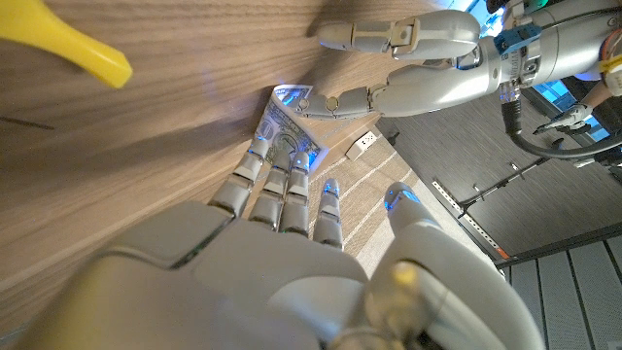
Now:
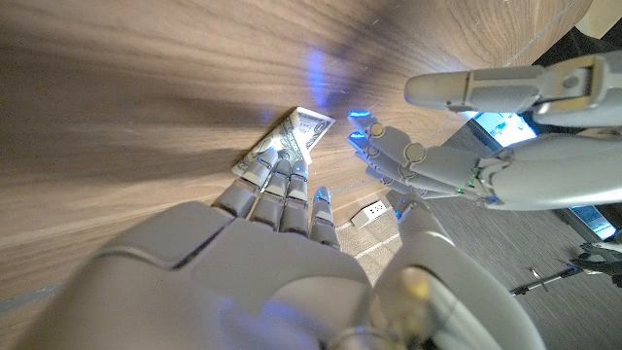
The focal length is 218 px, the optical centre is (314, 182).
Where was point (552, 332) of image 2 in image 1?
[526, 212]
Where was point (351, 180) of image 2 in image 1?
[340, 120]
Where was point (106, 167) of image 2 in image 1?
[183, 156]
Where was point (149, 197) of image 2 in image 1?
[205, 170]
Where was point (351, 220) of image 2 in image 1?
[346, 154]
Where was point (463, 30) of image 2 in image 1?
out of view
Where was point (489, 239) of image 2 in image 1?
[474, 145]
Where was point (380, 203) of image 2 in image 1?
[370, 133]
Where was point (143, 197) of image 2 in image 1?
[201, 171]
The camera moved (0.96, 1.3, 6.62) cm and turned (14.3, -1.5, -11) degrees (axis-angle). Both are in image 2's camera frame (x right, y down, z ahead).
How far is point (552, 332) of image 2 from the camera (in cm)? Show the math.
Same point in image 1: (526, 212)
Lens distortion: small, but non-square pixels can throw off triangulation
Depth ≈ 139.8 cm
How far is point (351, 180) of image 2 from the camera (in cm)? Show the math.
Same point in image 1: (340, 120)
Lens distortion: small
Corrected for the turn = (340, 120) rotated by (-14.3, 1.5, 11) degrees = (351, 182)
Parallax in y = 182 − 180 = 2 px, too small to triangulate
Depth ≈ 39.6 cm
